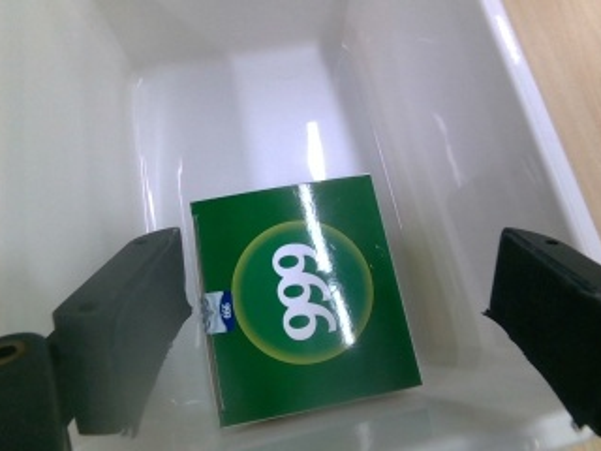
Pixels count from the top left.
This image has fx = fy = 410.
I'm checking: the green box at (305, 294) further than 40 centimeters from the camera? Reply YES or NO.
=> NO.
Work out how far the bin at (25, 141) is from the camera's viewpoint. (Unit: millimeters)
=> Approximately 148 millimeters.
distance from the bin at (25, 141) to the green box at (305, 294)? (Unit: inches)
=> Approximately 4.6 inches.
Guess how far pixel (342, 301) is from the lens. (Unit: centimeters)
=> Approximately 15.4 centimeters.
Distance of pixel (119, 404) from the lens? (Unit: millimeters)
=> Approximately 69 millimeters.
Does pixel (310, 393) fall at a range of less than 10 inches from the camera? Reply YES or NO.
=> YES.
